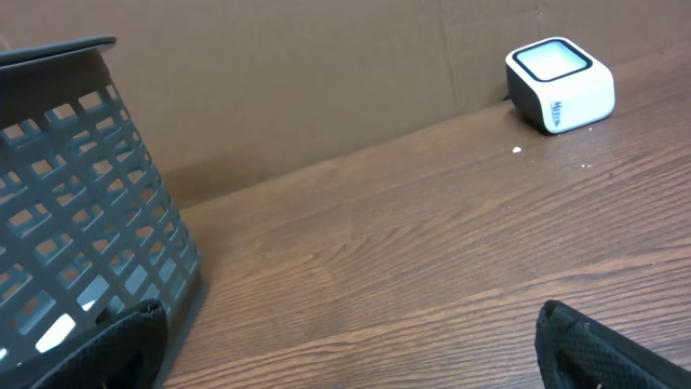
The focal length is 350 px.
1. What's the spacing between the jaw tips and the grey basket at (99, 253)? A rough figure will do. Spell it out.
two hundred fifty millimetres
